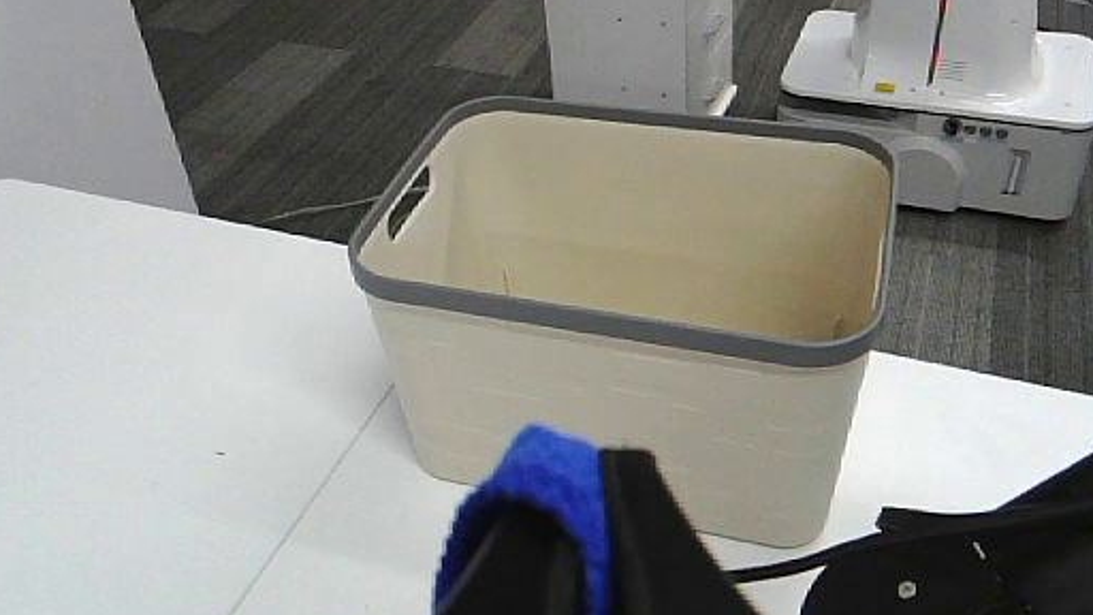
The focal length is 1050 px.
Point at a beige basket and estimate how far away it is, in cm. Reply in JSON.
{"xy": [660, 285], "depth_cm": 90.9}
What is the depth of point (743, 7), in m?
3.18
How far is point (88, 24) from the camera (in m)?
1.31
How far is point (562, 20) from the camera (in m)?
2.35
